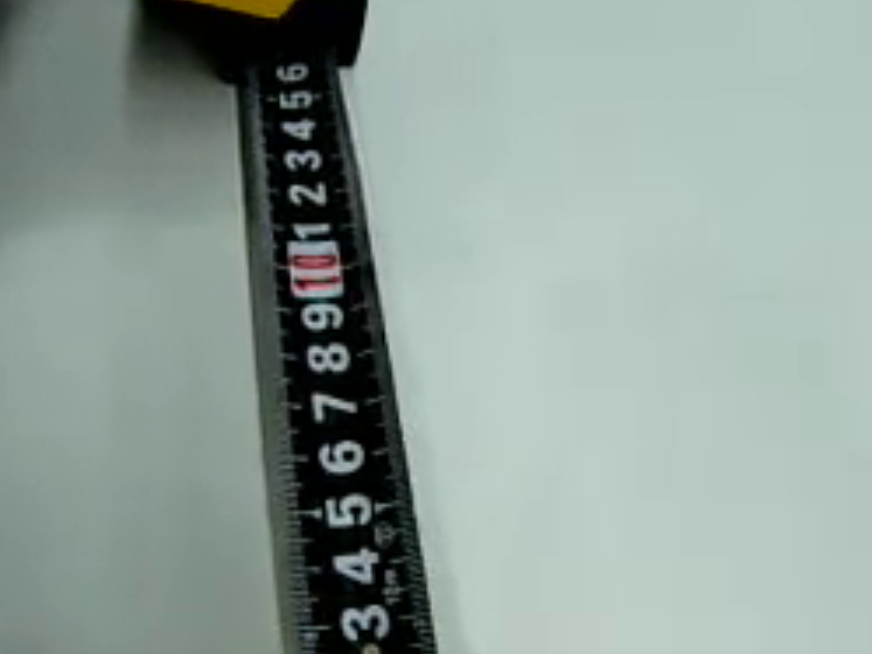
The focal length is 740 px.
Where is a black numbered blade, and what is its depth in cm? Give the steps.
Location: (351, 557)
Edges: (269, 445), (397, 425)
Size in pixels = sqrt((397 - 269)**2 + (445 - 425)**2) = 130 px
Real size ~ 2.2 cm
Distance from the camera = focal length * real size / size in pixels = 740 * 2.2 / 130 = 12.5 cm
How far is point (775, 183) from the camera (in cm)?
16.6
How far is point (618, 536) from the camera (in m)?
0.138
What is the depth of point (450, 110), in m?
0.175
